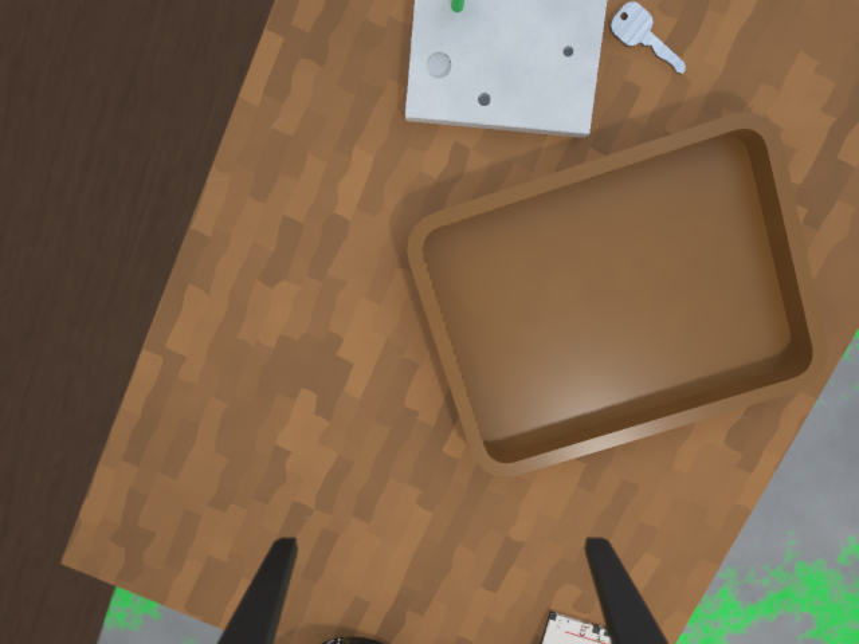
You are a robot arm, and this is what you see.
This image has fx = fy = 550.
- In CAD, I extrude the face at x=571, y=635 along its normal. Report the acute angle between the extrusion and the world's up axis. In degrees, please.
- 11°
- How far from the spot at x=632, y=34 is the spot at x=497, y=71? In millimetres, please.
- 74 millimetres
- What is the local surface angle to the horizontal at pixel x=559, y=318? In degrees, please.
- 0°
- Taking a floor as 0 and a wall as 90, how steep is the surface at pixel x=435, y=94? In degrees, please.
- 0°
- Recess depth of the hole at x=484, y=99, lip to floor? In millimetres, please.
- 7 millimetres
